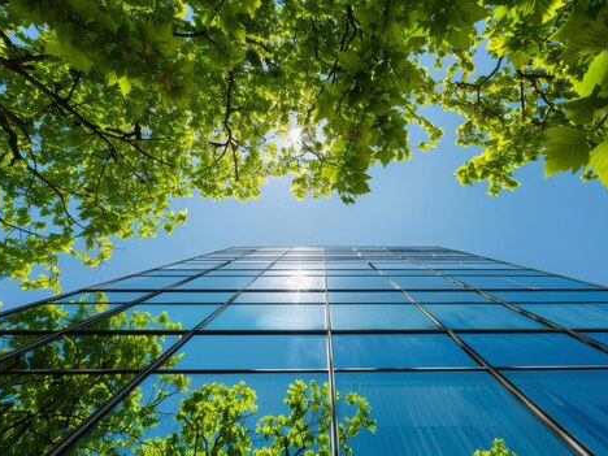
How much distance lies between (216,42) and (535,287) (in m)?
8.93

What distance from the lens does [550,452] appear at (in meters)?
3.05

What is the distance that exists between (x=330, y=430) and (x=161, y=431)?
1.71m

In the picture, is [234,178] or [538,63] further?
[234,178]

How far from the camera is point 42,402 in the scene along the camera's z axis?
3.73m

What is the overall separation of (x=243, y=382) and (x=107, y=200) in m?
7.57

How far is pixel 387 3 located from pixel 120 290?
777 centimetres

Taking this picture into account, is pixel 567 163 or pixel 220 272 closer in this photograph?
pixel 567 163

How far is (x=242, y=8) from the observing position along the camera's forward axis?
2.76 metres

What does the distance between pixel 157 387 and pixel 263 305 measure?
2.81m

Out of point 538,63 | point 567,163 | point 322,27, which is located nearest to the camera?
point 567,163

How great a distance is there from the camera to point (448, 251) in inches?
627

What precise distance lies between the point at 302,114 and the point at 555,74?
21.3 ft

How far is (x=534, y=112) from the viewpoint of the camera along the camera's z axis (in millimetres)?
9375

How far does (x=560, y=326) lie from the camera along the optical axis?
5557 millimetres

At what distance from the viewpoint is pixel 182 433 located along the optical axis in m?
3.44

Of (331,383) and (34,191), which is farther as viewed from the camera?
(34,191)

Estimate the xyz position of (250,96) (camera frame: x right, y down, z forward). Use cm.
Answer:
(-139, -339, 874)

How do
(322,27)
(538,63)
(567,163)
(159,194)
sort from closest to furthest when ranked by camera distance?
(567,163) < (322,27) < (538,63) < (159,194)

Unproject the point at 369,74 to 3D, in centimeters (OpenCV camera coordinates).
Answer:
(41, -96, 211)

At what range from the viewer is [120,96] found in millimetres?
7350

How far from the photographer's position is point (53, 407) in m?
3.63

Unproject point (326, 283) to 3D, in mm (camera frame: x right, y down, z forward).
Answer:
(582, 1422, 8554)
